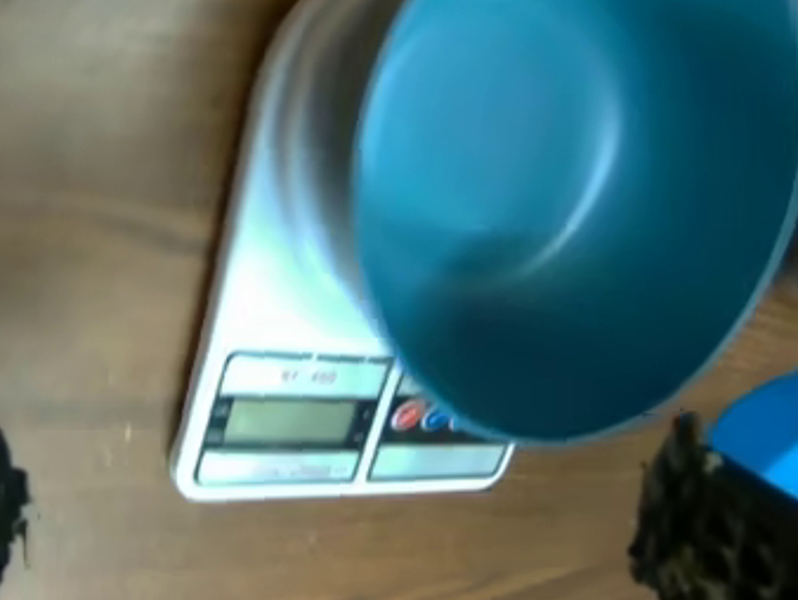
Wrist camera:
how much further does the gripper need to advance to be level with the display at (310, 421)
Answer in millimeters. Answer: 151mm
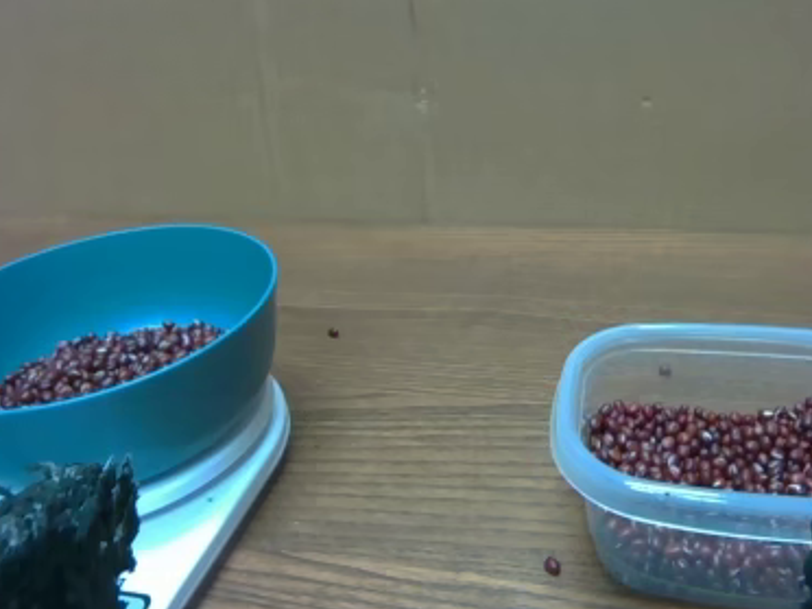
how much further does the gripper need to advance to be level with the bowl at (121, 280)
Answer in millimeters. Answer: 285mm
